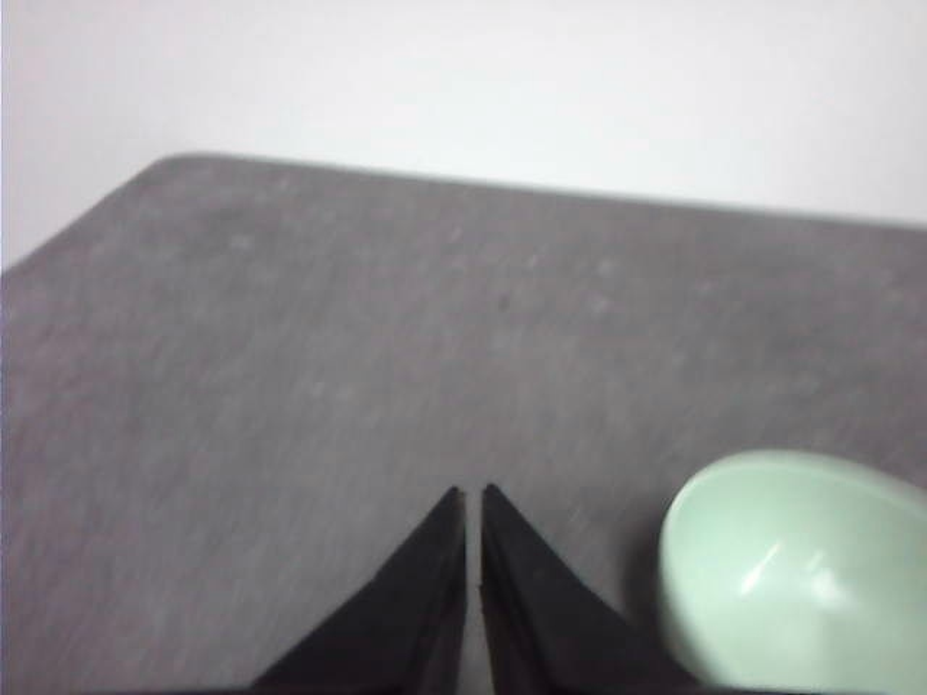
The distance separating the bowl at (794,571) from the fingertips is 216 millimeters.
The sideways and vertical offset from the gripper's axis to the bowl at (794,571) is 134 millimeters to the right and 116 millimeters down.
